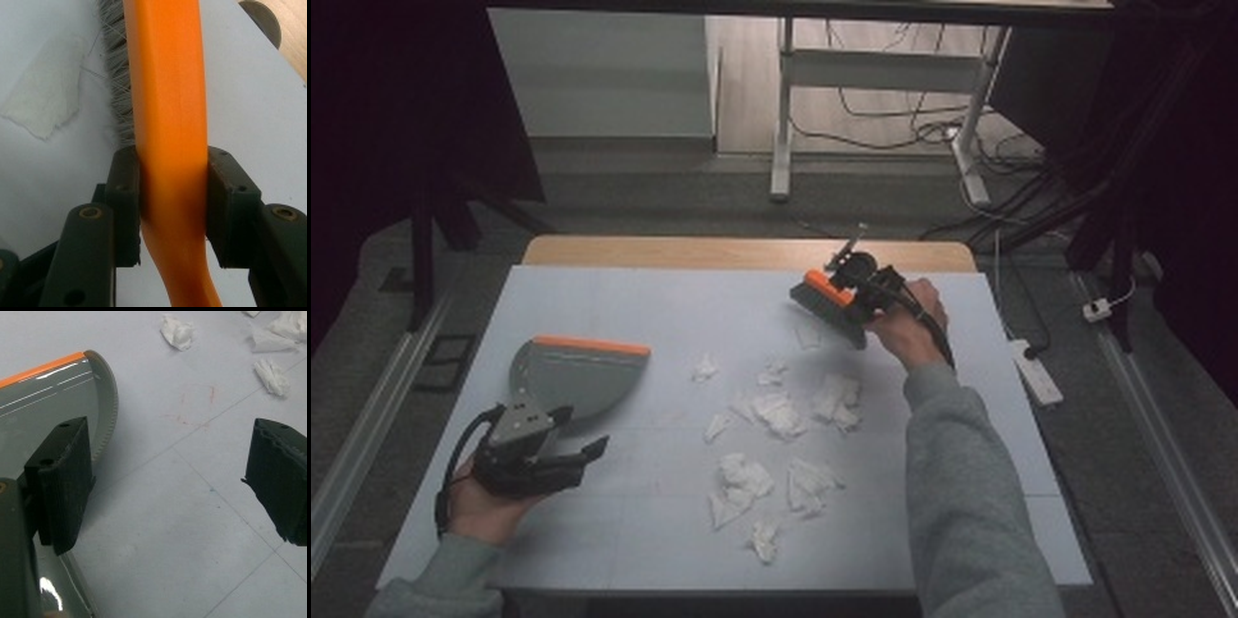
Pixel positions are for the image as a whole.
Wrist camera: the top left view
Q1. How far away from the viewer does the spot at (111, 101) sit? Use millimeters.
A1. I'd estimate 158 mm.

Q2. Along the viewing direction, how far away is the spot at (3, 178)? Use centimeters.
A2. The spot at (3, 178) sits about 13.8 cm away.

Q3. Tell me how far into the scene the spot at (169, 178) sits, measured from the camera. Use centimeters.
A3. 8.8 cm, roughly.

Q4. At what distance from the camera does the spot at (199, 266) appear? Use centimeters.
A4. 9.4 cm.

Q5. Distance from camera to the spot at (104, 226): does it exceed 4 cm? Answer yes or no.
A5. yes

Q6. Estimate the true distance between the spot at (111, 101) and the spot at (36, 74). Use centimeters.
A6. Straight line: 4.2 cm.

